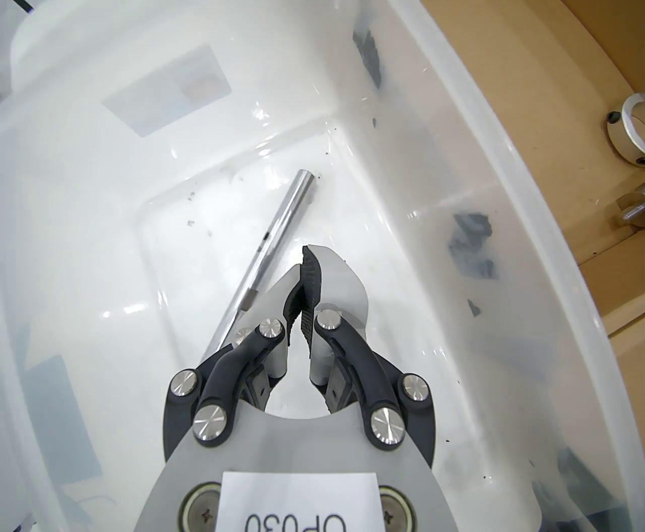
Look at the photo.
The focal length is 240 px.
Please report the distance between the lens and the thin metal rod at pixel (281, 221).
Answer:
I'd estimate 0.173 m.
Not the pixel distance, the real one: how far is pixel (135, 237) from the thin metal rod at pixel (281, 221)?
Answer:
I'd say 0.117 m.
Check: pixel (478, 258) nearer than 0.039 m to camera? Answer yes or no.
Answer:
no
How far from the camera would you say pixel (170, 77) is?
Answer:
The depth is 0.203 m.
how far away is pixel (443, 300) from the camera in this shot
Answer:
Close to 0.140 m.
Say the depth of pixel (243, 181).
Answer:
0.180 m or so.
